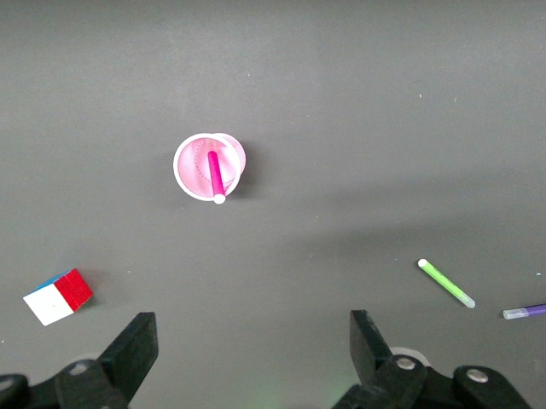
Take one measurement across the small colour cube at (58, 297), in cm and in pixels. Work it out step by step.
True size ≈ 6.7 cm
Edges: (47, 280), (70, 314)
Size in pixels = √((70 − 47)² + (314 − 280)²) = 41 px
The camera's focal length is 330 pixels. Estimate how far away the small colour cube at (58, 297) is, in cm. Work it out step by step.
Depth = focal length × true size ÷ size in pixels = 330 × 6.7 ÷ 41 = 53.9 cm
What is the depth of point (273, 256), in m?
0.575
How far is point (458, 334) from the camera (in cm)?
60.7
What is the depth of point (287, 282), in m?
0.587
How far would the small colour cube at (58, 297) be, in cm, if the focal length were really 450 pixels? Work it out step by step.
Depth = focal length × true size ÷ size in pixels = 450 × 6.7 ÷ 41 = 73.5 cm
